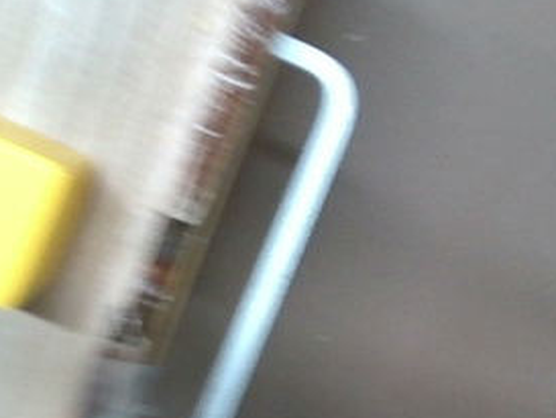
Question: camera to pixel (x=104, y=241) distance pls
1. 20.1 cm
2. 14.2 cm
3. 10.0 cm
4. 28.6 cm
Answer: 4

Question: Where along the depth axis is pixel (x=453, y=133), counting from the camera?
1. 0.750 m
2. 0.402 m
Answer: 2

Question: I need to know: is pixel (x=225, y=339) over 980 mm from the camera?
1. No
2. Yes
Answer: 1

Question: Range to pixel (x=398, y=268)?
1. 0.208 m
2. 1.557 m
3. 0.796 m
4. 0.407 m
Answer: 4

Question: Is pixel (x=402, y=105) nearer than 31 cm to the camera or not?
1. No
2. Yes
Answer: 1

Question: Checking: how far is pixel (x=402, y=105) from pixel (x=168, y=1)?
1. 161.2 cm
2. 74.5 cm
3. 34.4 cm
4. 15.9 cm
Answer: 4

